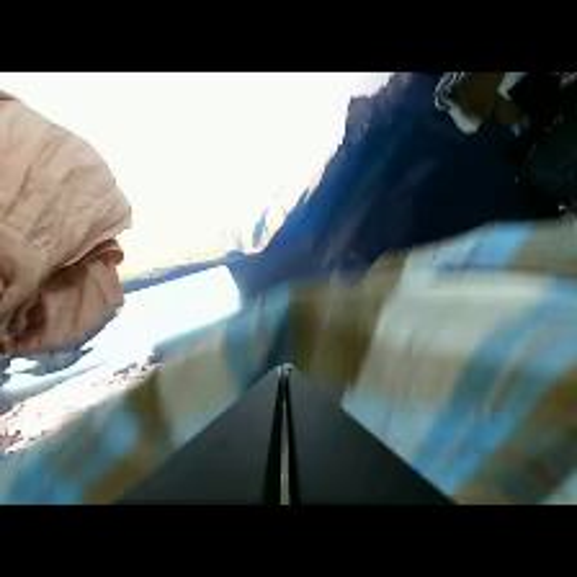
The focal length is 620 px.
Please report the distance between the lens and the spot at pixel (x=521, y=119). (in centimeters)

Approximately 93.2 cm.

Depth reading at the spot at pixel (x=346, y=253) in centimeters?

The camera is 81.1 cm from the spot at pixel (x=346, y=253).

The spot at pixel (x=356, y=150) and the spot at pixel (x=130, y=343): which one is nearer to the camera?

Closer: the spot at pixel (x=130, y=343)

